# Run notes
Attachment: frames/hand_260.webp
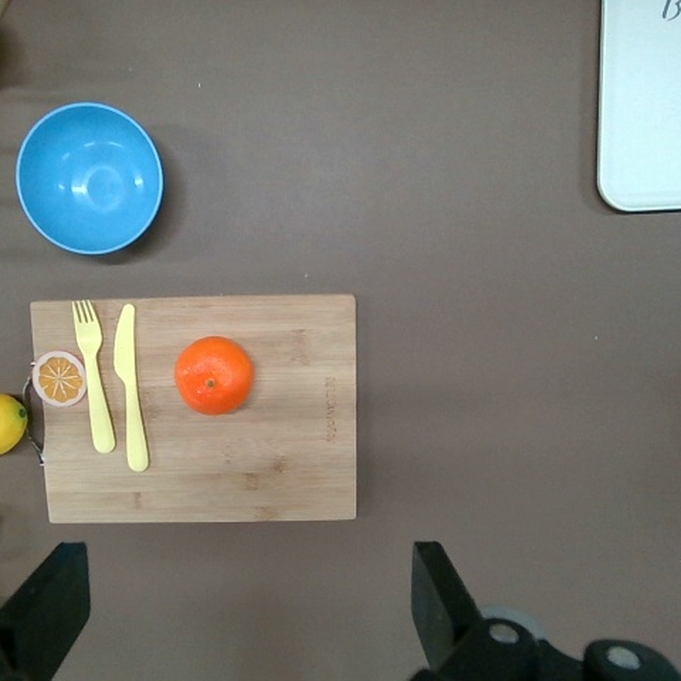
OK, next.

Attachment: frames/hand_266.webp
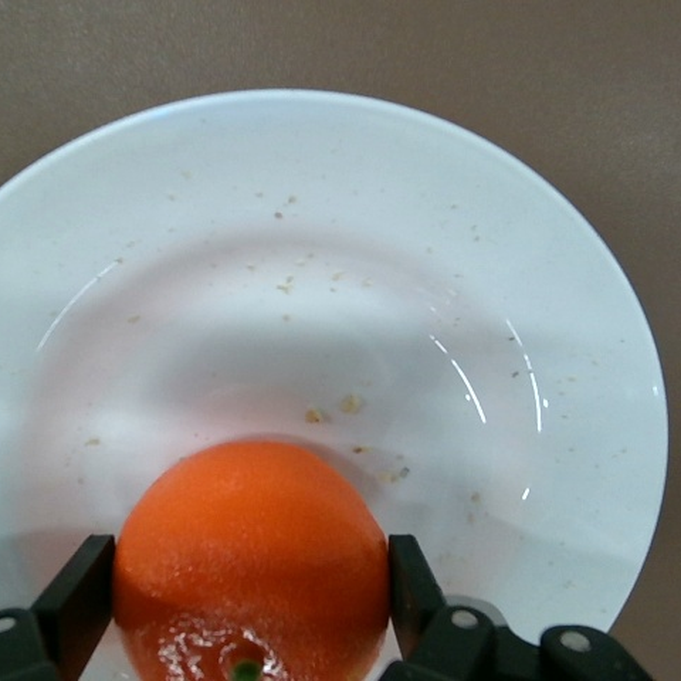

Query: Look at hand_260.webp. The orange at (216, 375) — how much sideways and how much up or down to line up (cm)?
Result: 5.5 cm to the left / 0.6 cm up
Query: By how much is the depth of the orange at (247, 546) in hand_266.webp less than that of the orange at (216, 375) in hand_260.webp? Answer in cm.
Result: 37.5 cm
